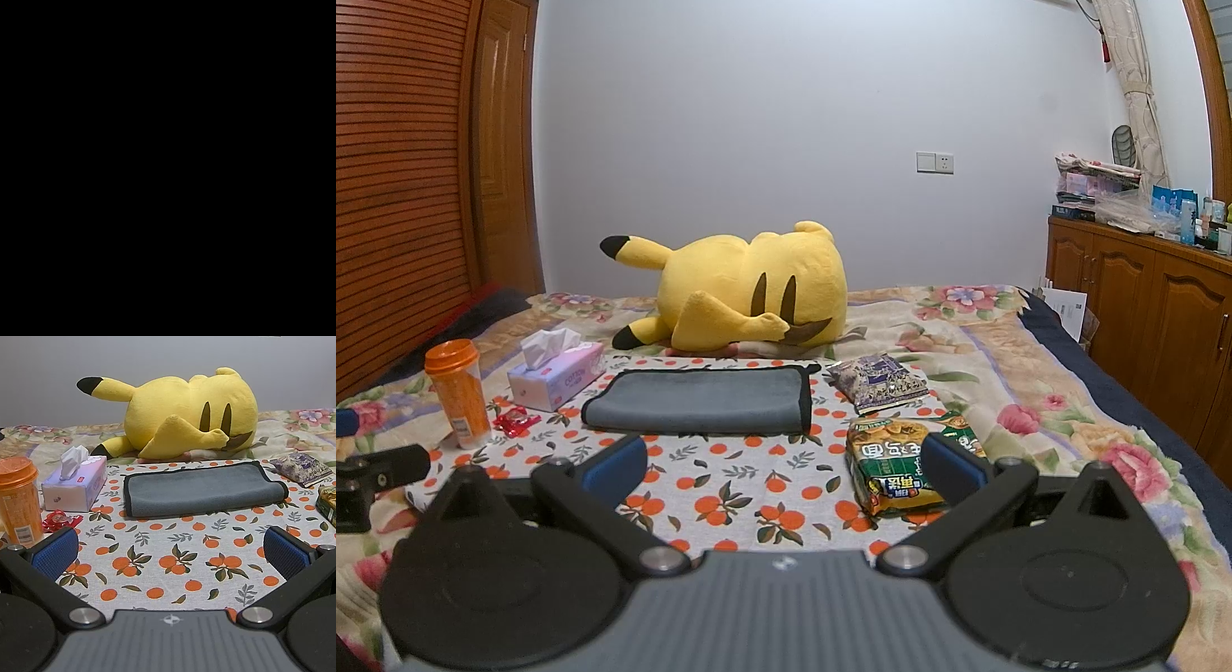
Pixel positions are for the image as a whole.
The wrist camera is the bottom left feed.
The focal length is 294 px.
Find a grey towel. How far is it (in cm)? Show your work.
Pixel: (202, 490)
Endpoints: (123, 499), (282, 482)
Size in pixels = sqrt((282 - 123)^2 + (499 - 482)^2) = 160 px
Physical size ≈ 30.3 cm
Depth = focal length * physical size / size in pixels = 294 * 30.3 / 160 = 55.7 cm
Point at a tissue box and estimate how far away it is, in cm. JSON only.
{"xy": [76, 484], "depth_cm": 49.9}
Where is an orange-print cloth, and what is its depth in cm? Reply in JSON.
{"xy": [170, 567], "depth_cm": 37.6}
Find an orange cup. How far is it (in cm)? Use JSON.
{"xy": [15, 498], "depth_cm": 35.8}
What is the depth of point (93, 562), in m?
0.384
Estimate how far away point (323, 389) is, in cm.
186.7
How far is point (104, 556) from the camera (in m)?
0.398
